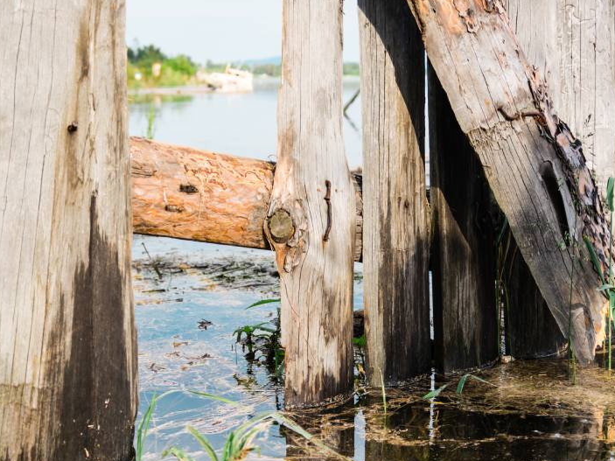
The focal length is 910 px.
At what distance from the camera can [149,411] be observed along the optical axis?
2641 millimetres

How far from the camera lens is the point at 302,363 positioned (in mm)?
3189

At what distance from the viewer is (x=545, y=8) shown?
353cm

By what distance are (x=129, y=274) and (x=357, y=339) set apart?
1.30m

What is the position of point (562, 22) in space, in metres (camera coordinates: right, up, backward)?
(1.03, 0.84, -3.69)

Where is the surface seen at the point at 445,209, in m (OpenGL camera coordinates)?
(0.53, 0.08, -3.46)

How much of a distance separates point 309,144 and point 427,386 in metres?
1.03

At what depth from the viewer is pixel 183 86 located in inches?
1082

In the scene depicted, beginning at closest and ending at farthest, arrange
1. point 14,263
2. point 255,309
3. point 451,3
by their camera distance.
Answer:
point 14,263 < point 451,3 < point 255,309

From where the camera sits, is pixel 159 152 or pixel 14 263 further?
pixel 159 152

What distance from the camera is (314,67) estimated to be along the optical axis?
3107mm

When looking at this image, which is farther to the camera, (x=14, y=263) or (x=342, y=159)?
(x=342, y=159)

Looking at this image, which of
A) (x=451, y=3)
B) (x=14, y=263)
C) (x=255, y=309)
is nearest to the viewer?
(x=14, y=263)

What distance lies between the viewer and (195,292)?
17.7 feet

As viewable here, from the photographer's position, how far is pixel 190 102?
2208cm

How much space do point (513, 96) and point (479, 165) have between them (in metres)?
0.51

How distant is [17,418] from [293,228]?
1086 mm

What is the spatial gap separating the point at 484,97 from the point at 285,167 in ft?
2.36

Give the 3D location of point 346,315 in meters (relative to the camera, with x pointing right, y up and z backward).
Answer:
(0.14, -0.30, -3.27)

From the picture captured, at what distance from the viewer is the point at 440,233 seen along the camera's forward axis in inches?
137

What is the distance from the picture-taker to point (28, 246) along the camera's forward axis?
8.22ft

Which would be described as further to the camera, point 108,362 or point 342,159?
point 342,159

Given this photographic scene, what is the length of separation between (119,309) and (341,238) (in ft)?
2.96
